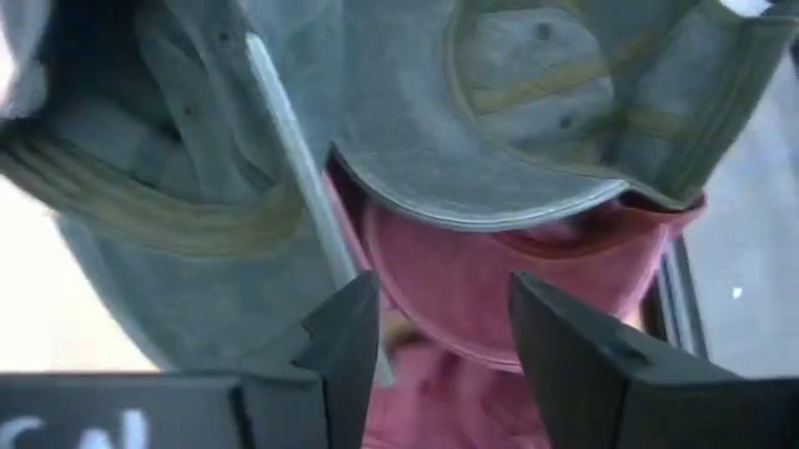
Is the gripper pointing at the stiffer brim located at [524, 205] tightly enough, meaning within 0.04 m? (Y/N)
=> N
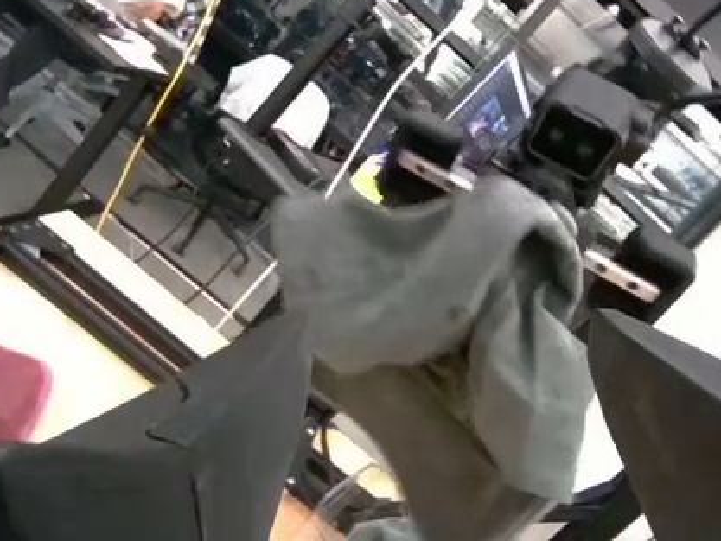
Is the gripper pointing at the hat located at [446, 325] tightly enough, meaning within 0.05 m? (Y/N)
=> N
